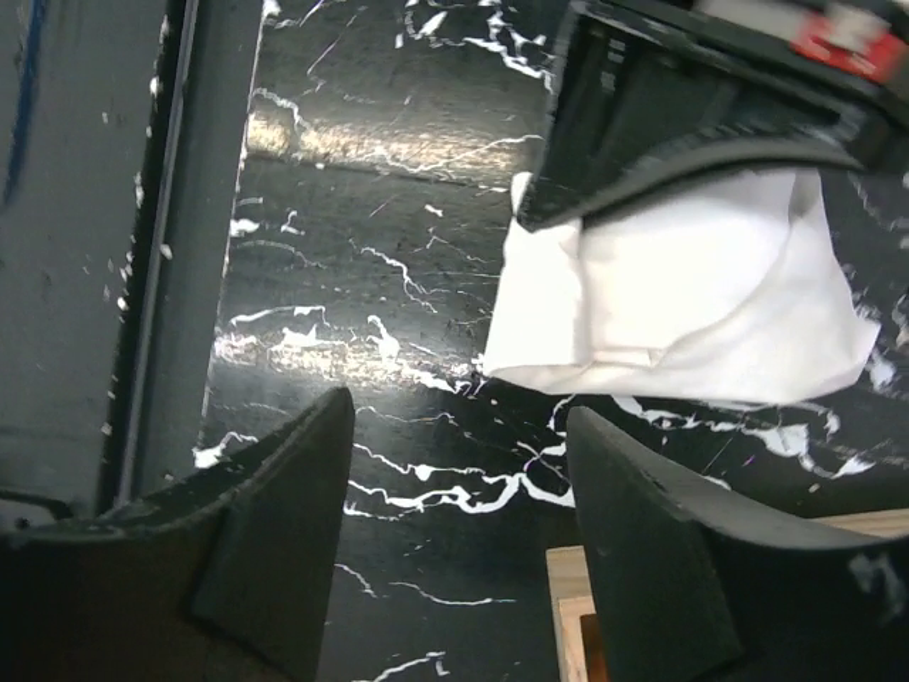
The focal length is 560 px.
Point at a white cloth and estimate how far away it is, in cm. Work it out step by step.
Pixel: (712, 294)
Edges: (499, 287), (848, 287)
Span in the image = 848 − 499 = 349 px
Actual span ≈ 13.9 cm
Depth = focal length × actual span / span in the image = 560 × 13.9 / 349 = 22.3 cm
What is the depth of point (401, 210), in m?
0.24
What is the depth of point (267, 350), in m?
0.25
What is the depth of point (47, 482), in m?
0.25
